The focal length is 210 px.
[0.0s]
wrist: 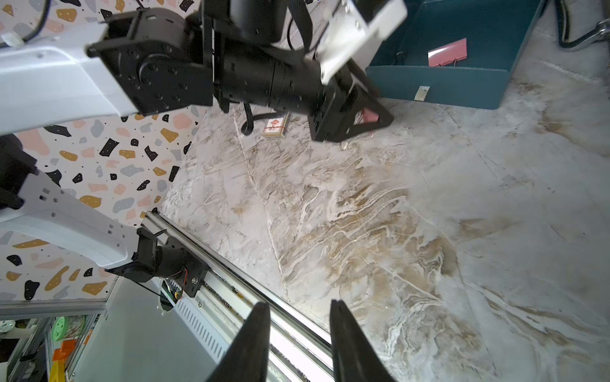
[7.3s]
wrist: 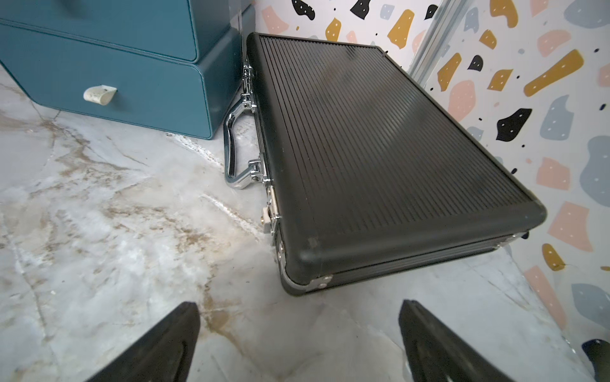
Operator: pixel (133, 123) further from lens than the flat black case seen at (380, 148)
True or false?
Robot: true
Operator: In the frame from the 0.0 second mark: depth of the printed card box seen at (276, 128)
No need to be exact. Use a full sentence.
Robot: The range from the camera to the printed card box seen at (276, 128) is 49 cm.
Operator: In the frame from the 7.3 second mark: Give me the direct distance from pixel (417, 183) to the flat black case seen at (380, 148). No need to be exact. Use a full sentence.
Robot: The vector from pixel (417, 183) to the flat black case seen at (380, 148) has a length of 4 cm.
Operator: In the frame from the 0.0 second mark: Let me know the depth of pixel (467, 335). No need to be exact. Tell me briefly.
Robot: The distance between the lens and pixel (467, 335) is 23 cm.
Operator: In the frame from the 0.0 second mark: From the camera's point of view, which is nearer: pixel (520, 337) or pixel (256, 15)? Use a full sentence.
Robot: Of the two, pixel (520, 337) and pixel (256, 15), the one nearest the camera is pixel (256, 15).
